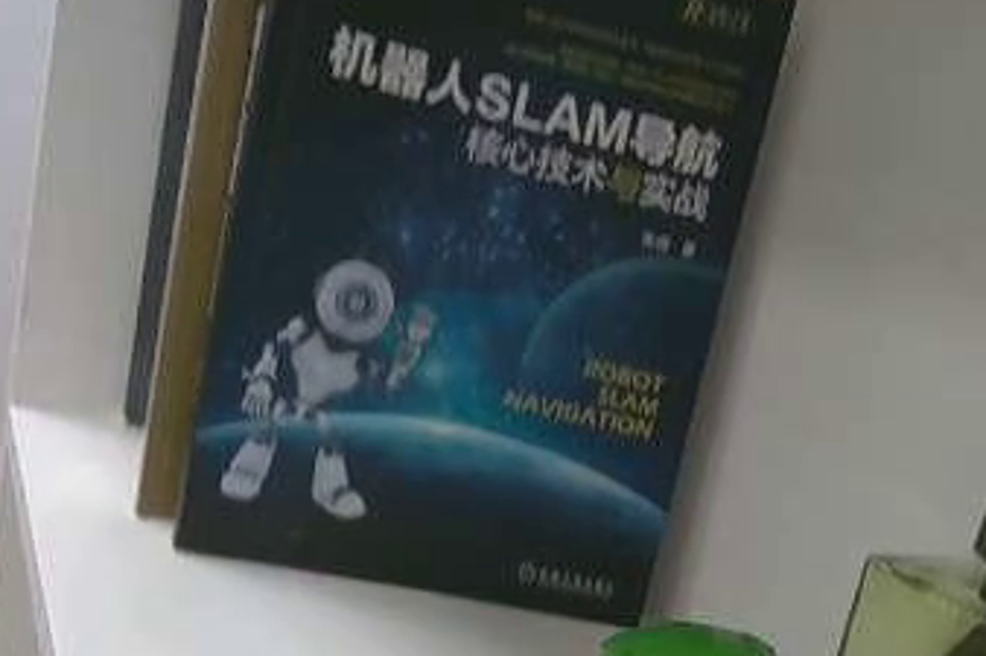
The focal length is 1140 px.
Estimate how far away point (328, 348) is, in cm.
42.1
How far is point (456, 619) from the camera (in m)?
0.434
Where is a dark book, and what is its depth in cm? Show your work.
Location: (509, 112)
Edge pixels: (239, 194), (722, 291)
Apparent size = √((722 - 239)² + (291 - 194)²) = 493 px
Real size ≈ 18.1 cm
Distance from the camera = focal length × real size / apparent size = 1140 × 18.1 / 493 = 41.9 cm
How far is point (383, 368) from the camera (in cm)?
42.7
